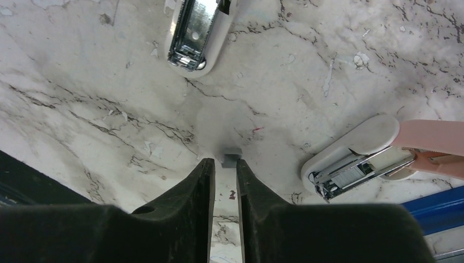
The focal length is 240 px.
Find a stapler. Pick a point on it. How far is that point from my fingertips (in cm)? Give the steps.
Where the fingertips would meet: pixel (225, 163), depth ≈ 14.9 cm
Stapler: pixel (389, 149), depth ≈ 12.1 cm
Ahead = object depth − fingertip depth = 12.1 − 14.9 = -2.8 cm
Right of the fingertips ≈ 8.6 cm
Down from the fingertips ≈ -1.0 cm
Distance = √(ahead² + right² + down²) = √((-2.8)² + 8.6² + (-1.0)²) = 9.1 cm
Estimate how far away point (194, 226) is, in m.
0.08
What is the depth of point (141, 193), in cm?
19.1
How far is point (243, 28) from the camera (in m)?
0.12
